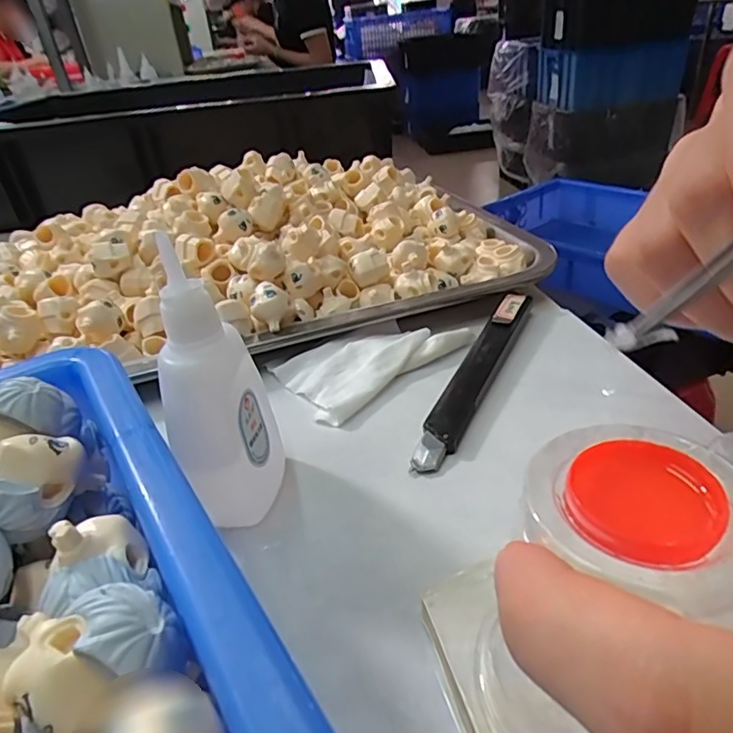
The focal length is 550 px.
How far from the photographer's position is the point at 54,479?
0.13 metres

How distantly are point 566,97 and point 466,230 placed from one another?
241.8 cm

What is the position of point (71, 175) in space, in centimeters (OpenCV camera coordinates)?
(-28.4, -18.3, 53.1)

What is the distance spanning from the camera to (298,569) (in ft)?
0.57

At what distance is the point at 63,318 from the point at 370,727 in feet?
0.79

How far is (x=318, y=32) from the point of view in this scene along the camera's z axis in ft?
7.05

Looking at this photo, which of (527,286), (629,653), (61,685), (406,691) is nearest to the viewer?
(629,653)

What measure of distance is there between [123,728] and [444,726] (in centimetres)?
8.2

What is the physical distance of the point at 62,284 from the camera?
30.2 cm

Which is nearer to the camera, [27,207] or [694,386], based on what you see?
[27,207]

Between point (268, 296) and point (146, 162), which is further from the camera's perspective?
point (146, 162)

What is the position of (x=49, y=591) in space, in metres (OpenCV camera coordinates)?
(-0.065, 0.046, 0.114)

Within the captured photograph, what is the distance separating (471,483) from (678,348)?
0.47m

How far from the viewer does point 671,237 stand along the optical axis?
0.438 feet

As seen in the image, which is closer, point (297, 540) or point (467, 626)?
point (467, 626)

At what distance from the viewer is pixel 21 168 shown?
1.667 ft

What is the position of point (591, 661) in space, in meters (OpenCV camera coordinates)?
(0.027, 0.036, 0.067)

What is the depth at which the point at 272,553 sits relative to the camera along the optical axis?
0.593 feet

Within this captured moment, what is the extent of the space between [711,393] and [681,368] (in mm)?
94

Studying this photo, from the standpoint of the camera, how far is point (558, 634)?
7.2cm

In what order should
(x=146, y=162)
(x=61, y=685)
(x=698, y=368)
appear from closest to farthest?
(x=61, y=685), (x=146, y=162), (x=698, y=368)

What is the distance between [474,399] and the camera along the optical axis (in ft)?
0.76

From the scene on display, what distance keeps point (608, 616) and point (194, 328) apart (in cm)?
13.3
